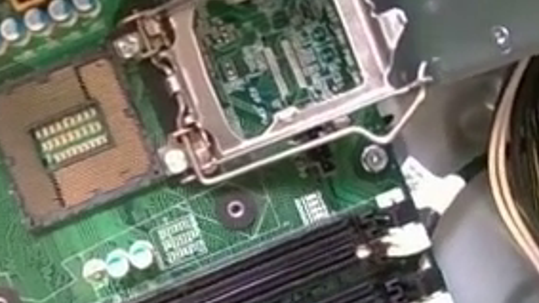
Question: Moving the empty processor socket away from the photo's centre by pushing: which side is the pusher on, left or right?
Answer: right

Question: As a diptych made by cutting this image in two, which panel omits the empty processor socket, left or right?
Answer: right

